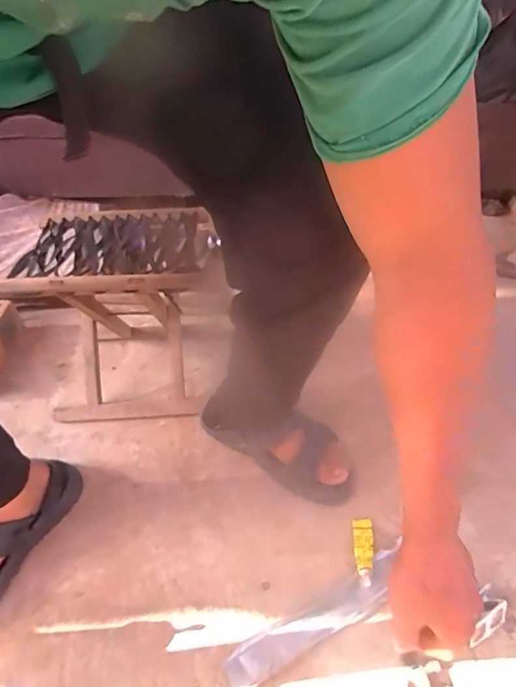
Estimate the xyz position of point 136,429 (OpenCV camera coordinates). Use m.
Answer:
(-0.223, 0.157, 0.804)

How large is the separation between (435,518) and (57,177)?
1.382 meters

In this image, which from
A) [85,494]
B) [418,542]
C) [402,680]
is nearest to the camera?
[418,542]

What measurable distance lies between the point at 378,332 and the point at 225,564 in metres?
0.447

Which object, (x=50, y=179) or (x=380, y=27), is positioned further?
(x=50, y=179)

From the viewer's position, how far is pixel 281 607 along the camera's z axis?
0.574 m

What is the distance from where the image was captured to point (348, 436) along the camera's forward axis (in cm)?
79.2

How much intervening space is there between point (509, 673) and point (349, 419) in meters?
0.414

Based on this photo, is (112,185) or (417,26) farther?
(112,185)

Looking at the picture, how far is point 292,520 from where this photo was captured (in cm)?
66.2

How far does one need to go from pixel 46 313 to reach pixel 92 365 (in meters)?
0.387

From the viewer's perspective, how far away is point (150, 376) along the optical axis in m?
0.909

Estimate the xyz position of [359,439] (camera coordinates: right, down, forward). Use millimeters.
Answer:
(182, 172, 783)

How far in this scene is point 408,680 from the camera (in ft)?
1.678

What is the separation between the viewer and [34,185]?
1321 mm

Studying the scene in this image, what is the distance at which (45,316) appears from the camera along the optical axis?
3.579 ft

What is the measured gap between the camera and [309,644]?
1.780 ft

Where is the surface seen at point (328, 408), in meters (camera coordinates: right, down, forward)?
(0.137, 0.128, 0.854)

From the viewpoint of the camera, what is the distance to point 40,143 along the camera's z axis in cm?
129.4

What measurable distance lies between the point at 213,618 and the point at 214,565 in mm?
67

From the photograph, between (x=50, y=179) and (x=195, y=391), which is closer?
(x=195, y=391)

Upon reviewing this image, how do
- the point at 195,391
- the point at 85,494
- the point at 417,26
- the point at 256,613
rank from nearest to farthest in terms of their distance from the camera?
the point at 417,26 → the point at 256,613 → the point at 85,494 → the point at 195,391

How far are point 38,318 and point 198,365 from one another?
46.3cm
